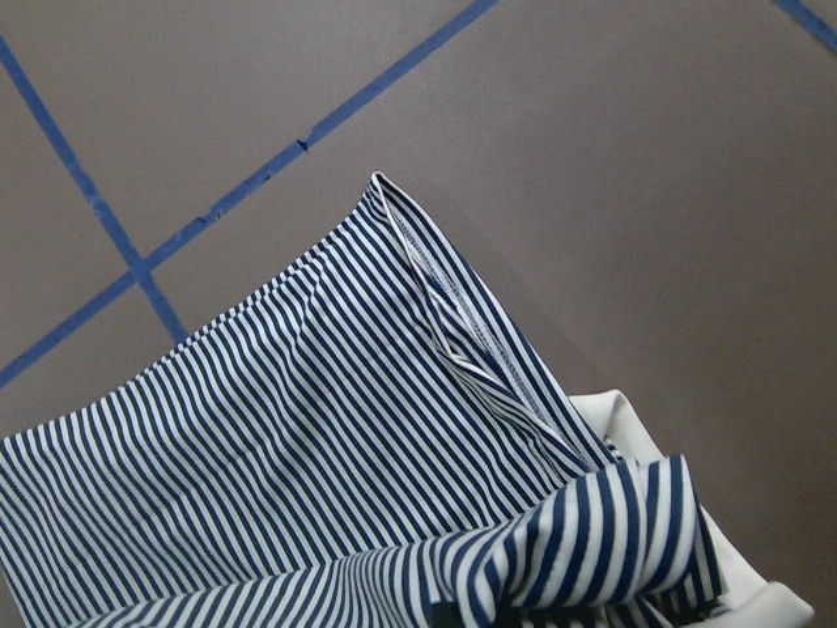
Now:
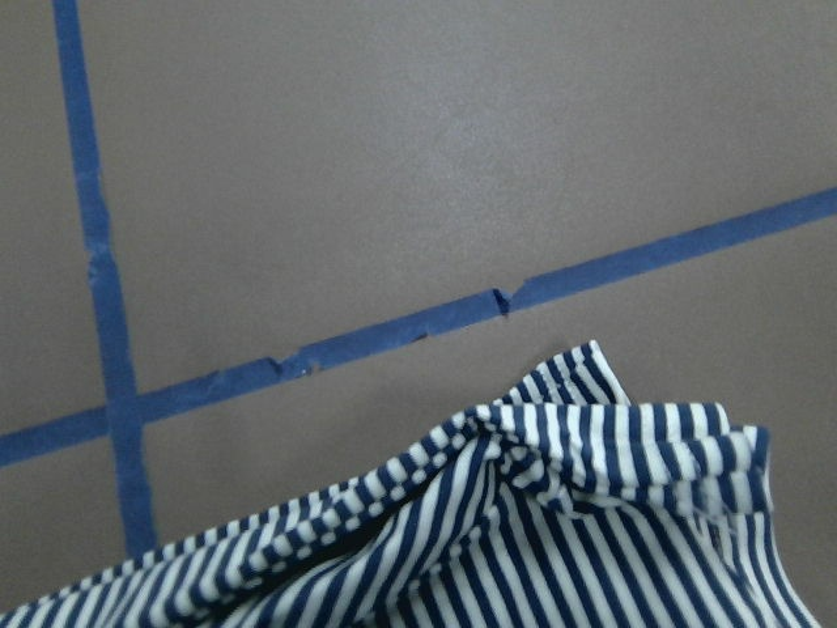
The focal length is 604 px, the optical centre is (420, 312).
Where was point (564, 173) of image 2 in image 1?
[318, 61]
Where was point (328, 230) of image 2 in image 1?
[205, 143]
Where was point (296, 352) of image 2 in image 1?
[209, 209]
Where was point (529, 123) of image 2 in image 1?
[292, 39]
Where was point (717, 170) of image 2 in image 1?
[401, 24]
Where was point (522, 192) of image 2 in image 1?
[298, 81]
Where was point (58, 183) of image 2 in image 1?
[60, 175]
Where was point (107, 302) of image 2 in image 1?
[110, 223]
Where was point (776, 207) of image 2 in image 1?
[437, 33]
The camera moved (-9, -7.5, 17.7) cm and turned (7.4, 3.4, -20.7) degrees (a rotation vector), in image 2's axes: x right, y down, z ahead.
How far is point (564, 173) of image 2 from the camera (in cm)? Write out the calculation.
In image 1: (318, 61)
Lens distortion: small
Without the rotation = (318, 61) rotated by (-7.4, -3.4, 20.7) degrees = (366, 120)
Parallax in x = 366 - 564 = -198 px
Pixels from centre = 366 - 420 = -54 px
Depth = (focal length * move right - pixels from centre * move ahead) / parallax = (604 * (-9) - (-54) * 17.7) / (-198) = (-5436 - (-955.8)) / (-198) = -4480.2 / (-198) = 22.6 cm
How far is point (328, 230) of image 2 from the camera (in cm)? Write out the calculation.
In image 1: (205, 143)
Lens distortion: small
Without the rotation = (205, 143) rotated by (-7.4, -3.4, 20.7) degrees = (232, 151)
Parallax in x = 232 - 328 = -96 px
Pixels from centre = 232 - 420 = -188 px
Depth = (focal length * move right - pixels from centre * move ahead) / parallax = (604 * (-9) - (-188) * 17.7) / (-96) = (-5436 - (-3327.6)) / (-96) = -2108.4 / (-96) = 22.0 cm
